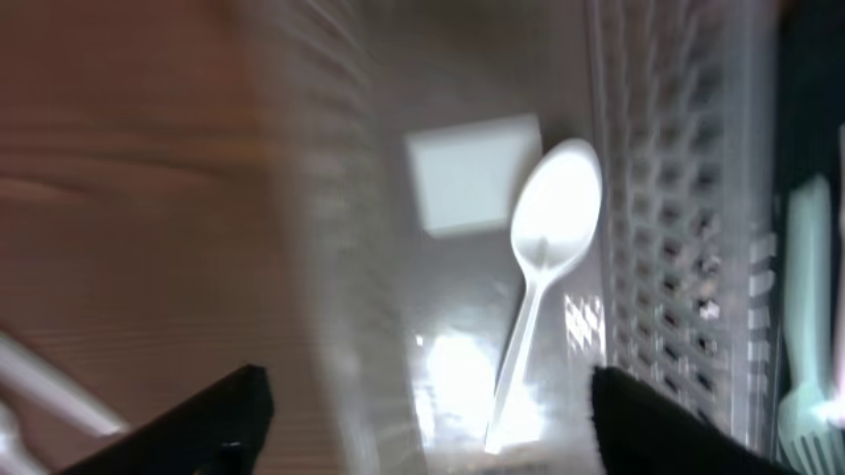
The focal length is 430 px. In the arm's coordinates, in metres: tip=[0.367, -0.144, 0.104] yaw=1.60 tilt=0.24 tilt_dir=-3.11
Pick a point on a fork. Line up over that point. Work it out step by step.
Fork: at (811, 437)
Where the gripper would land: (423, 254)
Error right in the image ≈ 0.199 m
Error up in the image ≈ -0.092 m
Image right, in the arm's axes = (cos(yaw), sin(yaw)) = (cos(1.60), sin(1.60)) = (-0.029, 1.000)
Image up, in the arm's axes = (-sin(yaw), cos(yaw)) = (-1.000, -0.029)
Move = error right × image right + error up × image up = 0.199 × (-0.029, 1.000) + (-0.092) × (-1.000, -0.029) = (0.086, 0.202) m
Goal = tip + move = (0.367, -0.144) + (0.086, 0.202) = (0.453, 0.058) m
Distance to move = √(0.086² + 0.202²) = 0.220 m
Lined up to begin with (within 0.02 m)? 0.220 ≥ 0.02, so no
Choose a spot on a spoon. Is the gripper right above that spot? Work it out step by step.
Spoon: at (559, 205)
Where the gripper would land: (423, 254)
Error right in the image ≈ 0.064 m
Error up in the image ≈ 0.025 m
Image right, in the arm's axes = (cos(yaw), sin(yaw)) = (cos(1.60), sin(1.60)) = (-0.029, 1.000)
Image up, in the arm's axes = (-sin(yaw), cos(yaw)) = (-1.000, -0.029)
Move = error right × image right + error up × image up = 0.064 × (-0.029, 1.000) + 0.025 × (-1.000, -0.029) = (-0.027, 0.063) m
Goal = tip + move = (0.367, -0.144) + (-0.027, 0.063) = (0.340, -0.081) m
Distance to move = √((-0.027)² + 0.063²) = 0.069 m
Lined up (within 0.02 m)? 0.069 ≥ 0.02, so no
